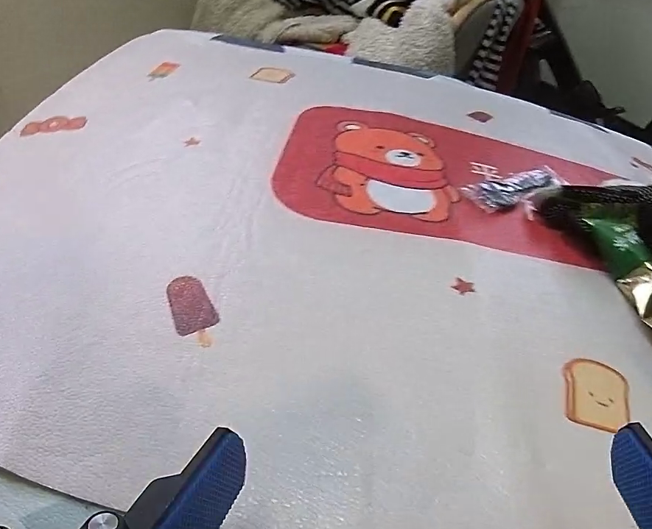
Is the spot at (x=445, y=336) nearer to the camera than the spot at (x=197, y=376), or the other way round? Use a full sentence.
Checking the spot at (x=197, y=376) against the spot at (x=445, y=336), the one with less depth is the spot at (x=197, y=376).
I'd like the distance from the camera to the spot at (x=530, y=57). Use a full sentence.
Judging by eye, the spot at (x=530, y=57) is 102.6 centimeters from the camera.
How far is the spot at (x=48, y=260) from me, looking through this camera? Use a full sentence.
The range from the camera to the spot at (x=48, y=260) is 21.4 centimeters.
